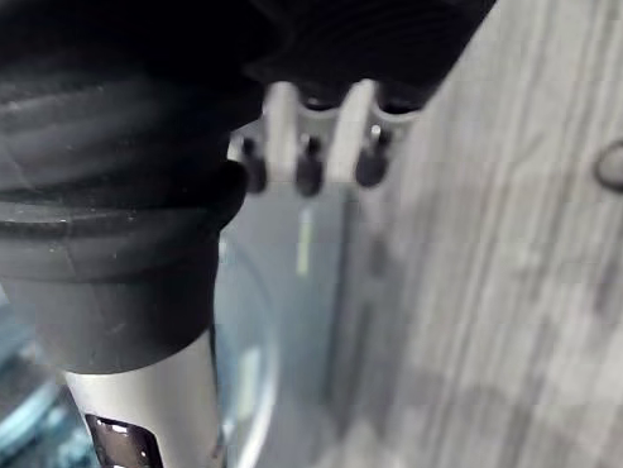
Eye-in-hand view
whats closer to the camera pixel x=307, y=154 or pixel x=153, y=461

Pixel x=153, y=461, I think.

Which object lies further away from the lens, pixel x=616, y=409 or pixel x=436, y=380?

Pixel x=436, y=380 sits farther back.

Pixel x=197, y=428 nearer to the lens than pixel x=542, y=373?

yes

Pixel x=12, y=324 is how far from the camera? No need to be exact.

Maybe 10 in.

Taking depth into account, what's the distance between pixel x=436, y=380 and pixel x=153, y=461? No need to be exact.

Estimated: 26 in.

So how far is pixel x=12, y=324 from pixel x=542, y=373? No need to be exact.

roughly 25 in

